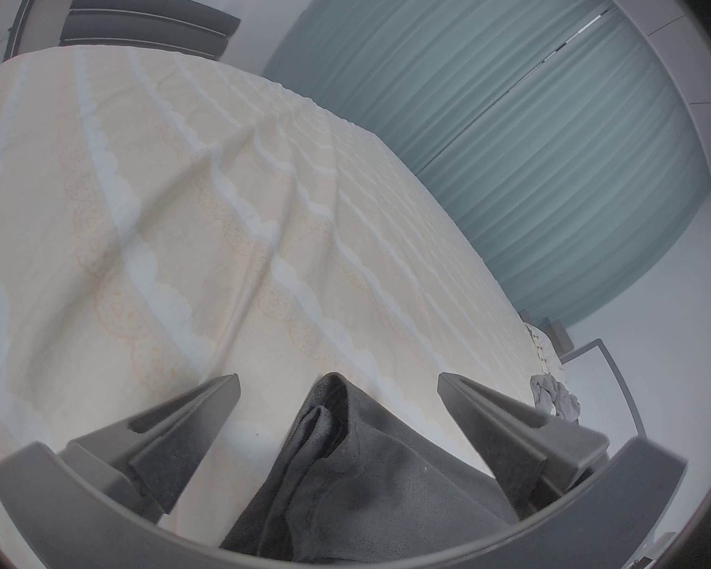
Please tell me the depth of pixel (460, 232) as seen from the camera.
Approx. 95.2 centimeters.
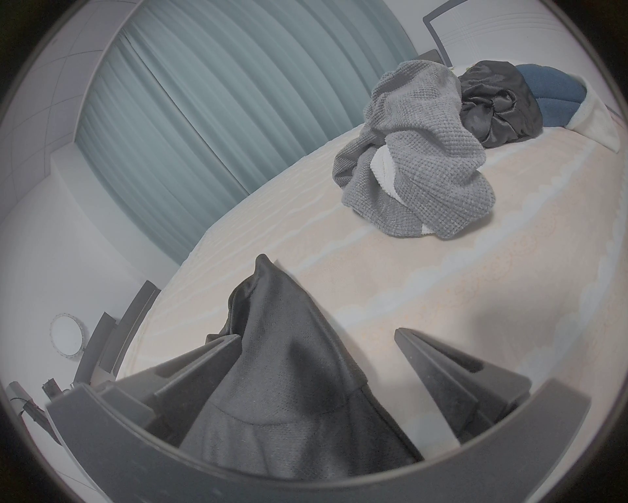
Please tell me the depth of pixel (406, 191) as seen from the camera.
Approx. 11.0 centimeters.
